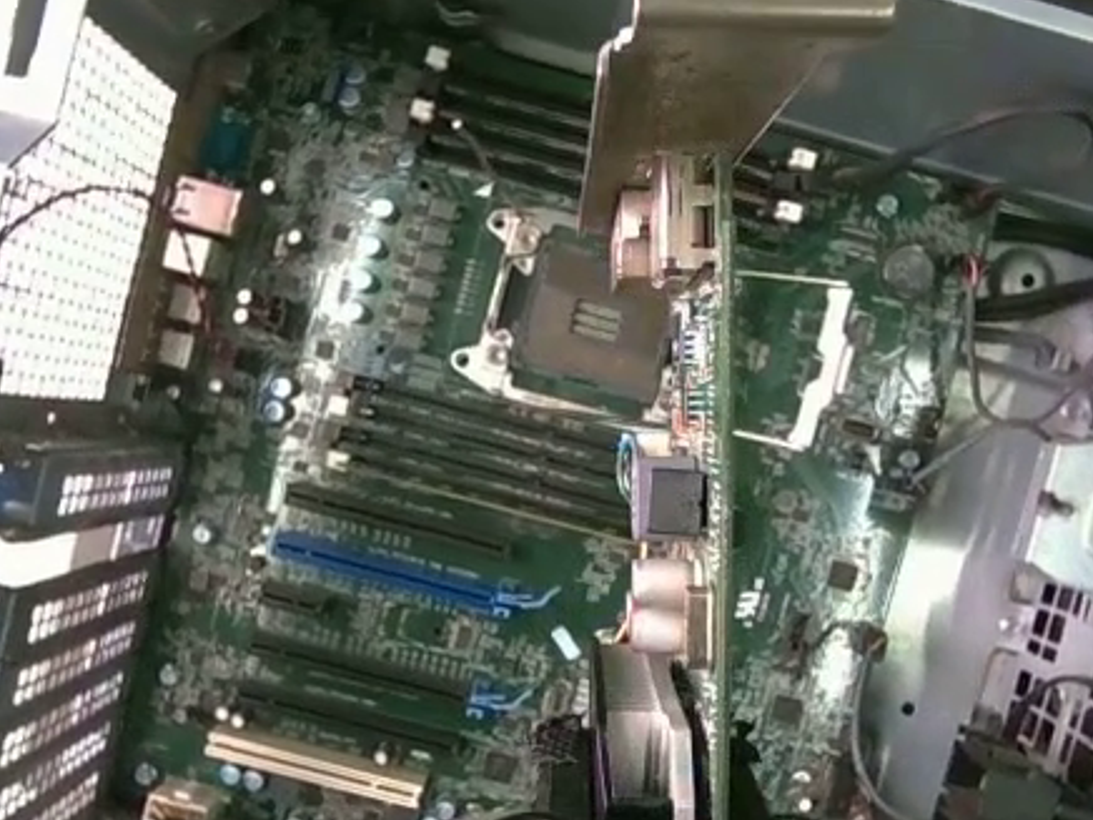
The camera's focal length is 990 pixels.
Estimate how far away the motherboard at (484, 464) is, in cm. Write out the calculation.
True size ≈ 29.3 cm
Endpoints: (176, 399), (899, 553)
Size in pixels = √((899 − 176)² + (553 − 399)²) = 739 px
Distance from the camera = focal length × true size ÷ size in pixels = 990 × 29.3 ÷ 739 = 39.3 cm
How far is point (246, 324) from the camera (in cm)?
38.3
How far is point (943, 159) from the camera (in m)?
0.376
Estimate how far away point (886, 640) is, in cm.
38.3
